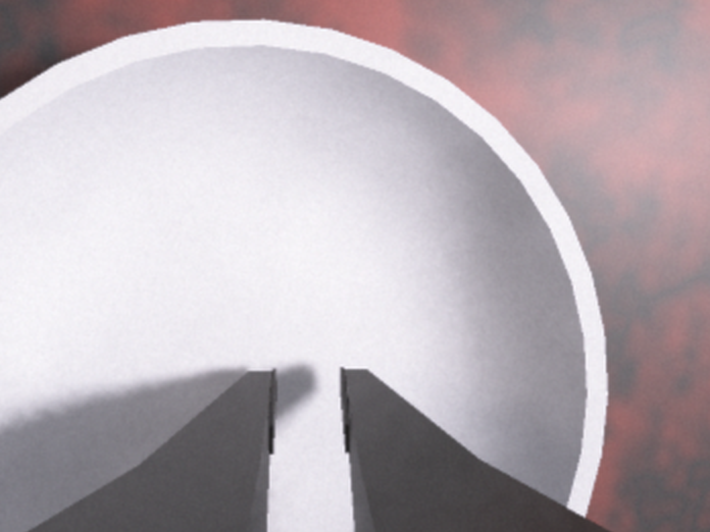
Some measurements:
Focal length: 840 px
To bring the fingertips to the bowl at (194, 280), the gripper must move 1.6 centimeters to the left, 1.3 centimeters up and 0.5 centimeters forward.
